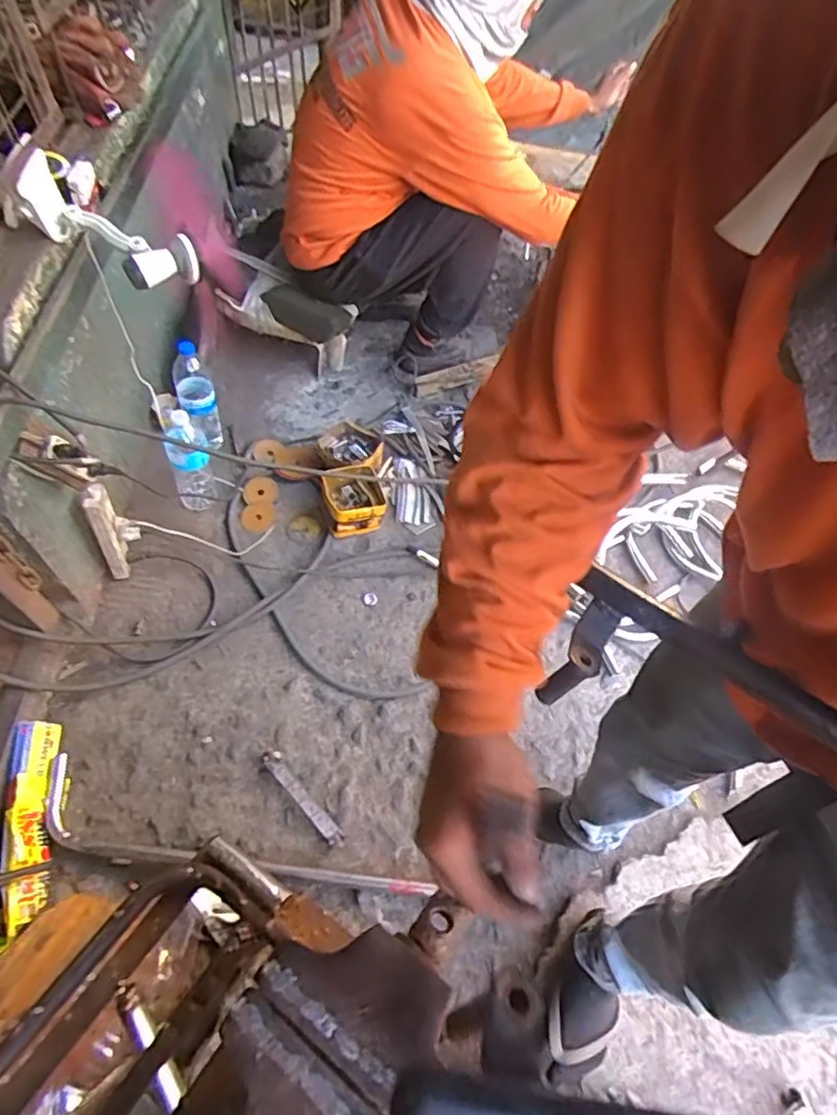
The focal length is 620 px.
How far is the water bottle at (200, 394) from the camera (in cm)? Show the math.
Edges: (178, 342), (217, 449)
True span ≈ 24.4 cm
Span in the image = √((217 - 178)² + (449 - 342)²) = 114 px
Distance = focal length × true span / span in the image = 620 × 24.4 / 114 = 132.7 cm
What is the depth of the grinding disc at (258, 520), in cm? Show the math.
Edges: (240, 518), (276, 518)
True span ≈ 8.0 cm
Span in the image = 276 - 240 = 36 px
Distance = focal length × true span / span in the image = 620 × 8.0 / 36 = 137.8 cm
